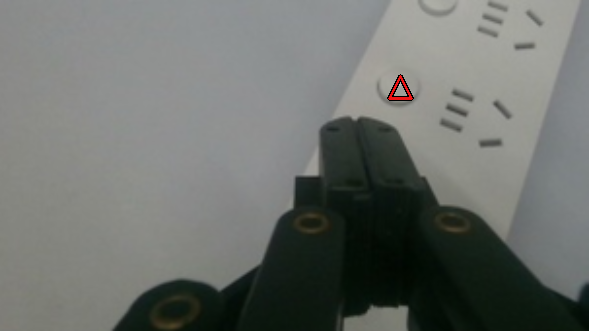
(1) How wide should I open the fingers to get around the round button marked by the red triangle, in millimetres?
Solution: 15 mm.
